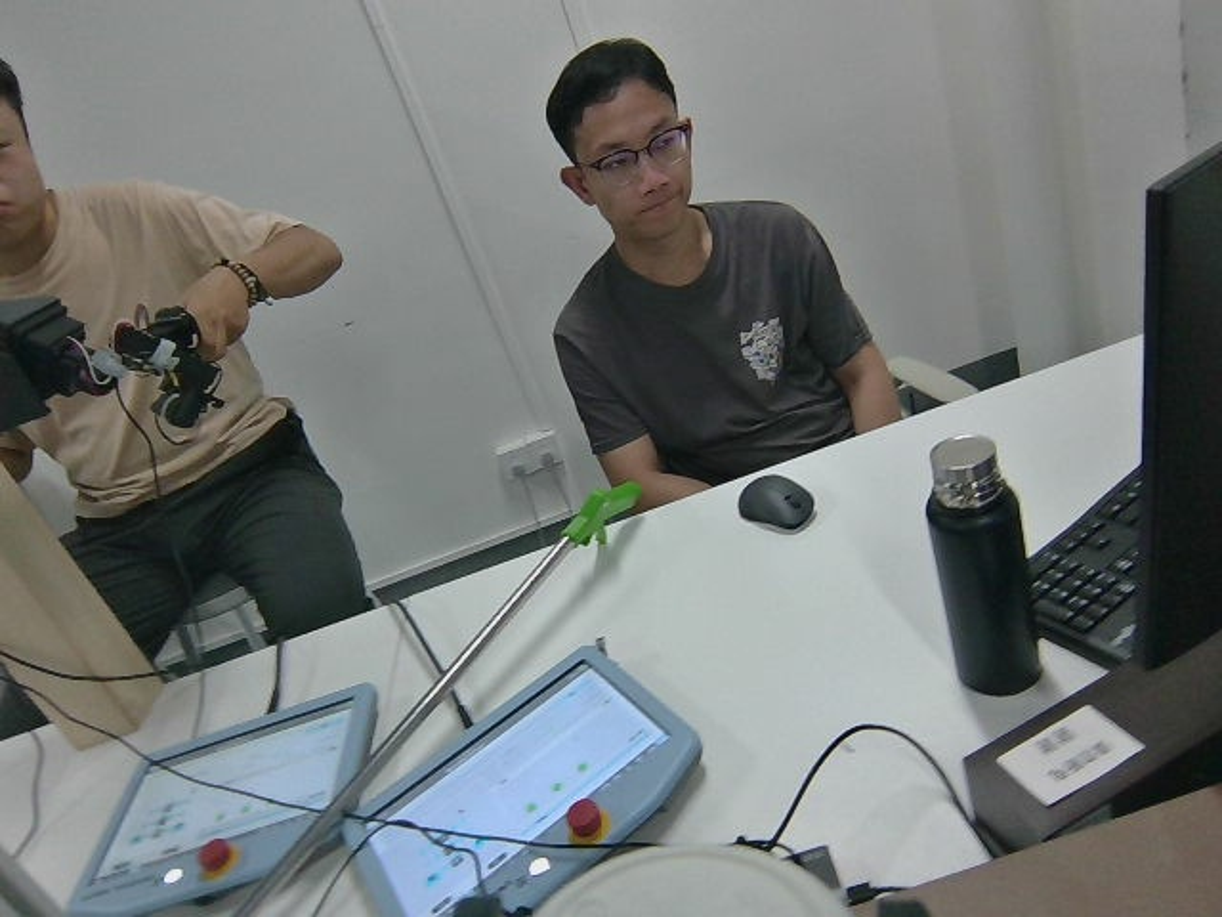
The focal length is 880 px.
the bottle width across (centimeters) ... 6.5
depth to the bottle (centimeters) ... 67.1
